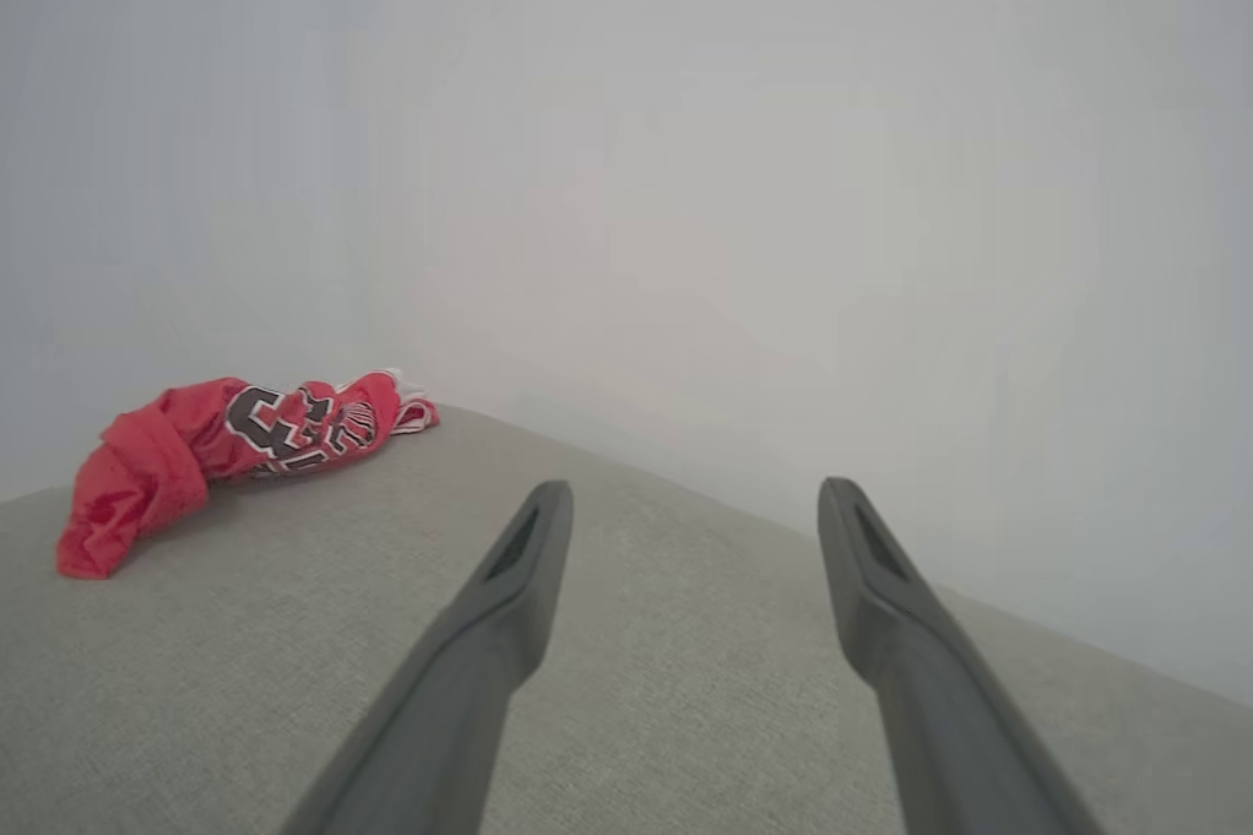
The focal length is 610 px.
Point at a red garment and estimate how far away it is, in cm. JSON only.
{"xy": [221, 428], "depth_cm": 40.1}
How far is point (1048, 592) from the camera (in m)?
0.534
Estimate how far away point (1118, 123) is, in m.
0.430
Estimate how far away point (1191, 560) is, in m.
0.476
